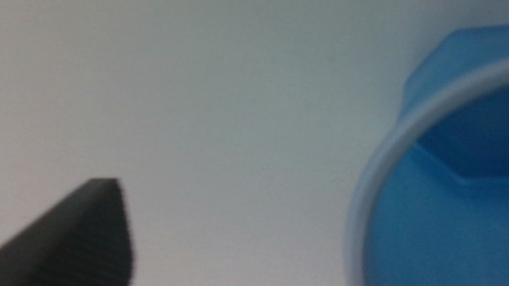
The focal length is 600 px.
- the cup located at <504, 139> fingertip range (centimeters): 7.1
